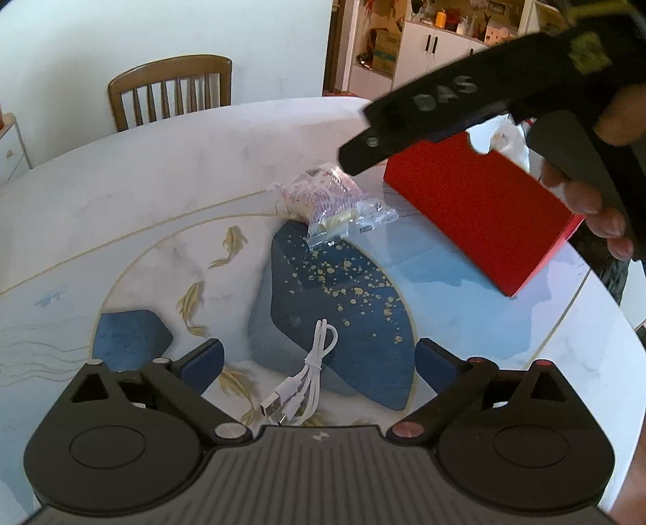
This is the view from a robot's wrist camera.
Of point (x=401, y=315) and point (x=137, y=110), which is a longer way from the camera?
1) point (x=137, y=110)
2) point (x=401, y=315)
1
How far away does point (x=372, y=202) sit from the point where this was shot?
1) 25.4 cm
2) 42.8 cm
1
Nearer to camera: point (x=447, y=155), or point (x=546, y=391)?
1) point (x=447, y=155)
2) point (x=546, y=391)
2
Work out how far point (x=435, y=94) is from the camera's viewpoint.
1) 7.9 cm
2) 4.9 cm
1
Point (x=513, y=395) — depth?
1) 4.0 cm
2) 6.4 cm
2
